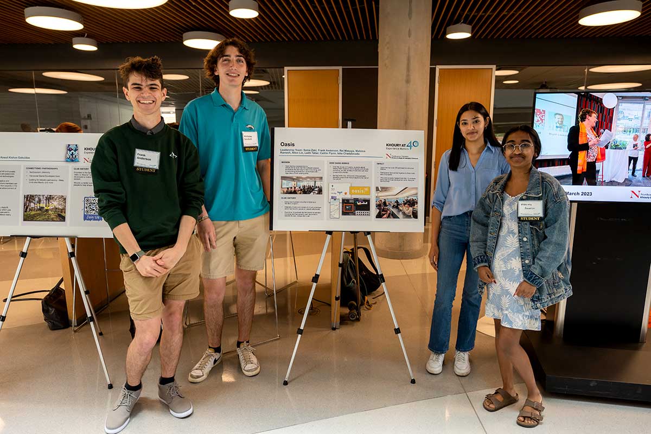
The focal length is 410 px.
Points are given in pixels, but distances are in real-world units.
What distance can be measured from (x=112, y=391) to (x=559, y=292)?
8.21 ft

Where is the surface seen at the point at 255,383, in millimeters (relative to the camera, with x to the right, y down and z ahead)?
(-421, 1007, 2482)

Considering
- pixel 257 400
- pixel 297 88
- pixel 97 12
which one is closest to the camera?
pixel 257 400

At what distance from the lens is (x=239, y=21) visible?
6512 mm

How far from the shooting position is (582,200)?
2.57 metres

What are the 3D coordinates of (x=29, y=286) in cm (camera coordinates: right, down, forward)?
(-301, 71, 418)

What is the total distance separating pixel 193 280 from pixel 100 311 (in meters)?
1.88

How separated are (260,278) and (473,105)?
9.65 ft

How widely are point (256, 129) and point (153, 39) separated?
664 cm

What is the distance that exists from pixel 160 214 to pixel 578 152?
245 centimetres

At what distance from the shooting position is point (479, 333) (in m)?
3.15

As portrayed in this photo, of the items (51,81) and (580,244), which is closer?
(580,244)

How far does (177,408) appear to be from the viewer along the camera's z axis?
7.08 feet

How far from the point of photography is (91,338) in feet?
10.1

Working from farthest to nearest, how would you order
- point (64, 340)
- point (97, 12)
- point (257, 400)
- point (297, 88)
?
point (297, 88)
point (97, 12)
point (64, 340)
point (257, 400)

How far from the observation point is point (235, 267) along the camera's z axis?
290 cm

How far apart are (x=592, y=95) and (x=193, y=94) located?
25.1 ft

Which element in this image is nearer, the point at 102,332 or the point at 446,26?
the point at 102,332

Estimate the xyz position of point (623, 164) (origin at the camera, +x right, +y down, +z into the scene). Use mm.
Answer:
(1825, -324, 2521)

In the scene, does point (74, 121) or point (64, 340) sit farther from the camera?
point (74, 121)

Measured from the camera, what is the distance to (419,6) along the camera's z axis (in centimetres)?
525

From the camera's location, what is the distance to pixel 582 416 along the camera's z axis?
216cm

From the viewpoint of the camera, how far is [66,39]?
7.79 m
